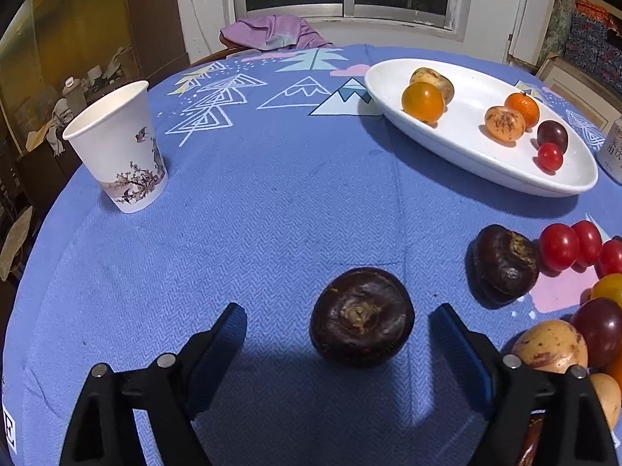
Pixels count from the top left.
Query: farther from camera: the dark round fruit at (x=363, y=315) or the white plate?
Result: the white plate
Query: How wide does the hand have to open to take the dark round fruit at (x=363, y=315)?
Result: 38 mm
Query: Between the purple cloth and the paper cup, which is at greater depth?
Result: the purple cloth
